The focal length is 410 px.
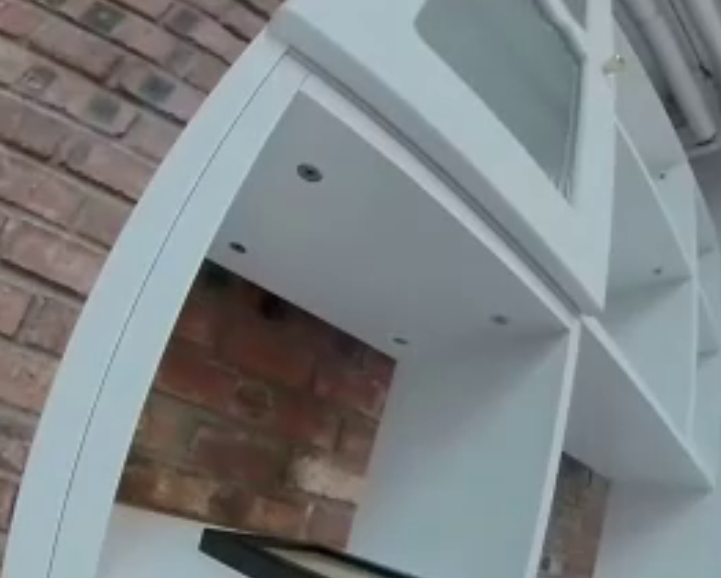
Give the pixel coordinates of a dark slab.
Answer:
(339, 576)

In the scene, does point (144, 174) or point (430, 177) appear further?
point (144, 174)

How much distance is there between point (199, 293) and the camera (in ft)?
1.531

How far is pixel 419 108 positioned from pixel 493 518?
0.922 feet

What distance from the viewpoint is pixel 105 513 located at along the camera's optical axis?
0.118m

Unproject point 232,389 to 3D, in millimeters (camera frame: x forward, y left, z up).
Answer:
(455, 145, -106)

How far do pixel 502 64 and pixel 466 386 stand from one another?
10.76 inches

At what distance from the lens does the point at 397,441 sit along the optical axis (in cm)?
41.0

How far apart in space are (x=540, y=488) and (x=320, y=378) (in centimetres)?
32.1

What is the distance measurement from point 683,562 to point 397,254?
85.6cm

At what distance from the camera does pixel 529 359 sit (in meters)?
0.331

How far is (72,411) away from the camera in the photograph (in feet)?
0.407

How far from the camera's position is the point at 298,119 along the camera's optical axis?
9.04 inches

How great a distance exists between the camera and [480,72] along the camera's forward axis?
29.5cm

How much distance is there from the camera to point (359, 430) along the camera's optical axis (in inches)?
20.79

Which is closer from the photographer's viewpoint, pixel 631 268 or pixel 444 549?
pixel 444 549

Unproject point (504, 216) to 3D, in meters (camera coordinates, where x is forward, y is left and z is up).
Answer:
(0.269, -0.091, 0.050)

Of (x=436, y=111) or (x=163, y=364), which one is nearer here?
(x=436, y=111)
